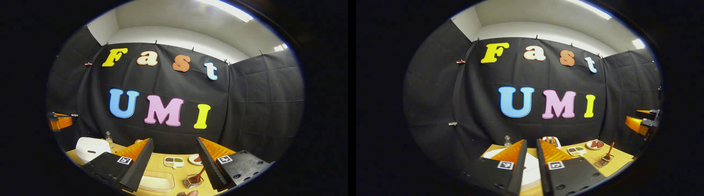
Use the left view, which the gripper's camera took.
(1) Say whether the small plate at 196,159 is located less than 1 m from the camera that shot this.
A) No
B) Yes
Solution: B
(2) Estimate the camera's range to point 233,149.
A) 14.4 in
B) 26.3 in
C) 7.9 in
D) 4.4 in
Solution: B
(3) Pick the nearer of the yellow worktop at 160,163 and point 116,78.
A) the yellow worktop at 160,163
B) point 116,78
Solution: A
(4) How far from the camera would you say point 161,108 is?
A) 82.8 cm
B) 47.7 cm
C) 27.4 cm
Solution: A
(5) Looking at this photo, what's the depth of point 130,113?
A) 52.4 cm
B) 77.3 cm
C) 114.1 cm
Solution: B
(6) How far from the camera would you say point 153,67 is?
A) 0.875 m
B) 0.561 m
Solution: A
